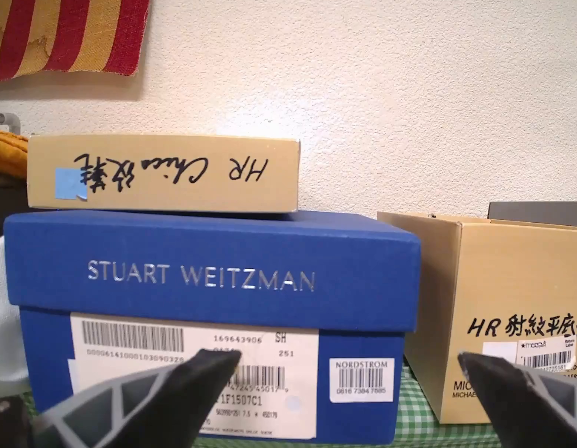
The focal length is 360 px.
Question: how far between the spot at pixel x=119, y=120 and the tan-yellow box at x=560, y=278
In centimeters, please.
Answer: 52.4 cm

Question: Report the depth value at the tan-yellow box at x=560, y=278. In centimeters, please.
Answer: 16.3 cm

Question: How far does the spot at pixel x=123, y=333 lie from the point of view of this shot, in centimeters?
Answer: 15.0 cm

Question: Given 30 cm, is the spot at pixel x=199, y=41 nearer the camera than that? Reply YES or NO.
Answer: NO

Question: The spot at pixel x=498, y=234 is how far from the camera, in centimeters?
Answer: 16.2 cm

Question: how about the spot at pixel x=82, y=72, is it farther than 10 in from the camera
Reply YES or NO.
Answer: YES

